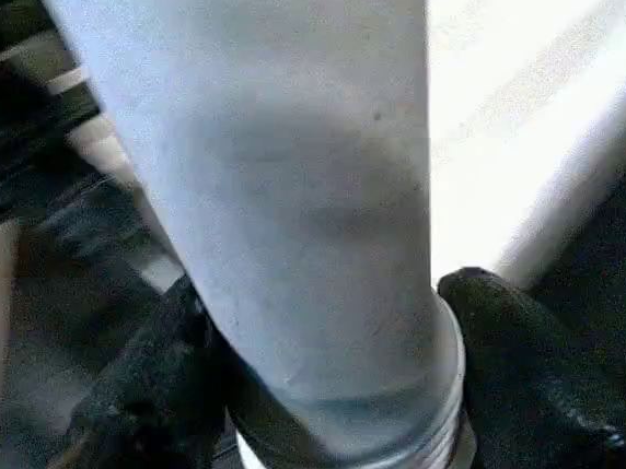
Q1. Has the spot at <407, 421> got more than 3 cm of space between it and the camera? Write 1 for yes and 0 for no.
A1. 1

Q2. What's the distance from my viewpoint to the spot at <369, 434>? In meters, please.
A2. 0.080

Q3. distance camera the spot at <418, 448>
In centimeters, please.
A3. 8.2

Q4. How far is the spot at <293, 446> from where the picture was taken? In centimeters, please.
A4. 8.1

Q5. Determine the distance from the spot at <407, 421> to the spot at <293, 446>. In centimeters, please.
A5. 2.2

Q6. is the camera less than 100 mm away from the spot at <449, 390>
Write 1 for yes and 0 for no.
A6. 1

